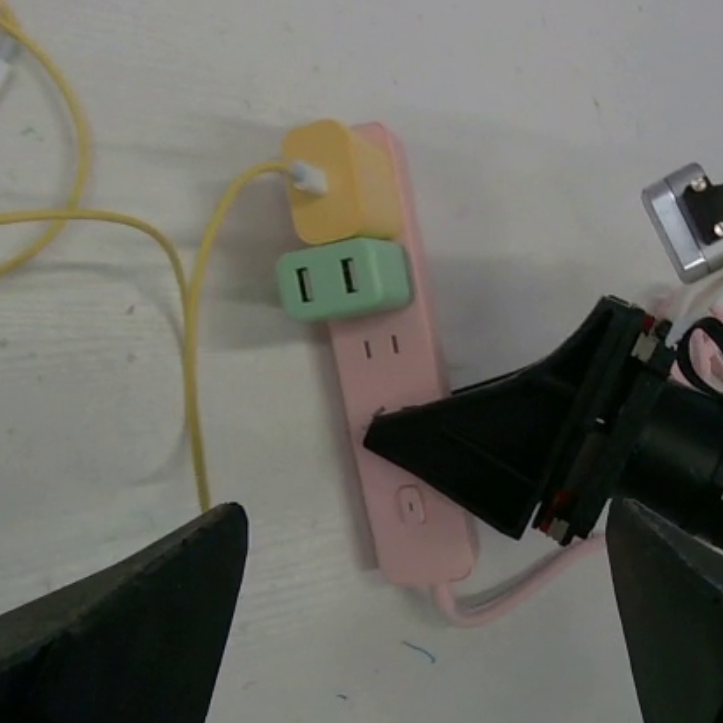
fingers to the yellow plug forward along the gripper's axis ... 13.5 cm
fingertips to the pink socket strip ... 15.4 cm
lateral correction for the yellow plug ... left
